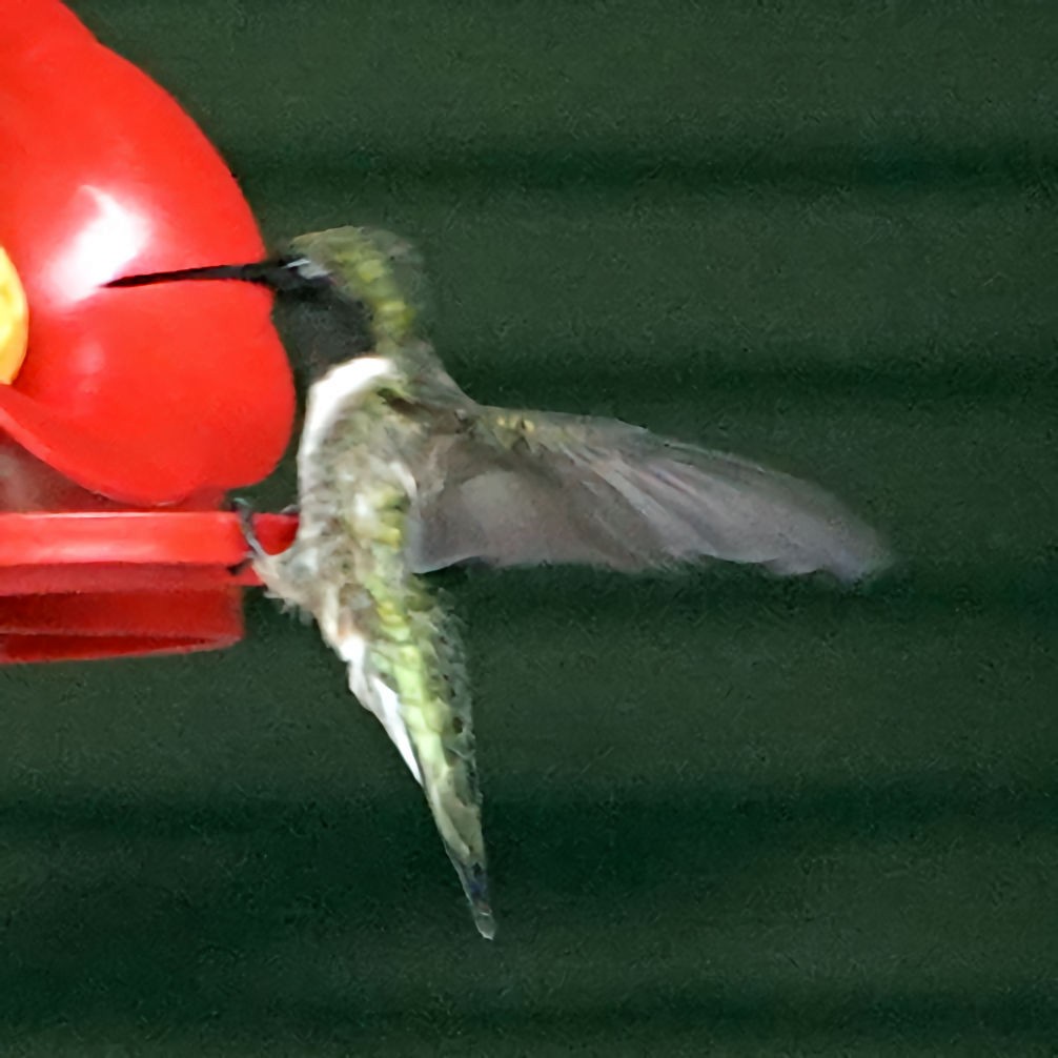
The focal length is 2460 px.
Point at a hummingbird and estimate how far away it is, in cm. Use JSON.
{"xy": [481, 507], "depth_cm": 21.1}
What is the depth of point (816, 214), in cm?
28.8
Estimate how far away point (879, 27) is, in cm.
28.8
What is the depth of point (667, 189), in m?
0.29
